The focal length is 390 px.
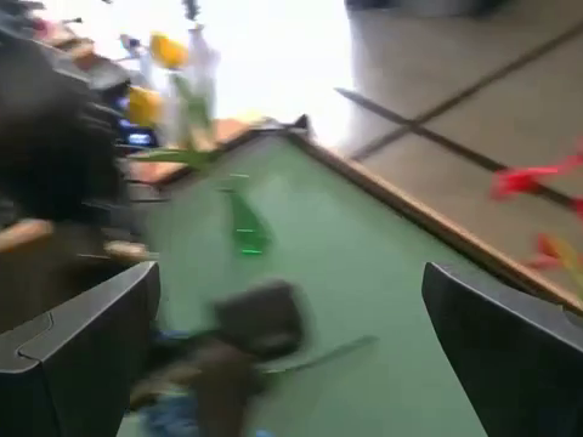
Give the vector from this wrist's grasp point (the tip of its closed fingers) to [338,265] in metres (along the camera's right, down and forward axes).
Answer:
(0.064, 0.050, 0.469)

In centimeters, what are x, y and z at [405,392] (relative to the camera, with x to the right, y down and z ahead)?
(12.6, 19.4, 44.8)

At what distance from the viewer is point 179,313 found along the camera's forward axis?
55.8cm

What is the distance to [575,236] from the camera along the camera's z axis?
1.523 m

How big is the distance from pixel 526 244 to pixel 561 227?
0.164 metres

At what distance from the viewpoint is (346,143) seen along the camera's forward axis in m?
2.119

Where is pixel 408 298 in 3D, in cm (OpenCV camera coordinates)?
(15.2, 10.4, 52.7)

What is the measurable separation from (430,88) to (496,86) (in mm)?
343

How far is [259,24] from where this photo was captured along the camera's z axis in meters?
3.488

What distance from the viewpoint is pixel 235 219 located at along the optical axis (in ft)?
1.892

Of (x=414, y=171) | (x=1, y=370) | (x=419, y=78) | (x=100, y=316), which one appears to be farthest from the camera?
(x=419, y=78)

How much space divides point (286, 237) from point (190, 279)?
16.4 cm

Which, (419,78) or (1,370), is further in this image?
(419,78)

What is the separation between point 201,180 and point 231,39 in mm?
3038

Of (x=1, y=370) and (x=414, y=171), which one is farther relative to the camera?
(x=414, y=171)

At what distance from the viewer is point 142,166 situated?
76.8 cm

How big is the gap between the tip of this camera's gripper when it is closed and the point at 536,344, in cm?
5.5

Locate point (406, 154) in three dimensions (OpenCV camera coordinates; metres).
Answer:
(0.563, -0.316, 1.982)

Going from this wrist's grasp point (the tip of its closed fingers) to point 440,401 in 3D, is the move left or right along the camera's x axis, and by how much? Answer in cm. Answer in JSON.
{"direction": "right", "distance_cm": 15.8}

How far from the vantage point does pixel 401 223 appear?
0.616m

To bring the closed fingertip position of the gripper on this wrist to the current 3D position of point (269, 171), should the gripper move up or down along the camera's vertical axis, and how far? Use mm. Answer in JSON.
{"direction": "up", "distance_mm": 106}

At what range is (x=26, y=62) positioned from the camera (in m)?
0.167

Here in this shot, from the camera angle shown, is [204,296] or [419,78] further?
[419,78]

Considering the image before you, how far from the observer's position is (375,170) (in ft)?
6.354

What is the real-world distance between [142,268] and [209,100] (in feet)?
1.541

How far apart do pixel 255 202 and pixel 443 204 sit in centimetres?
124.3

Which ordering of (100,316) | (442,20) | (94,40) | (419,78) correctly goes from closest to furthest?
1. (100,316)
2. (94,40)
3. (419,78)
4. (442,20)
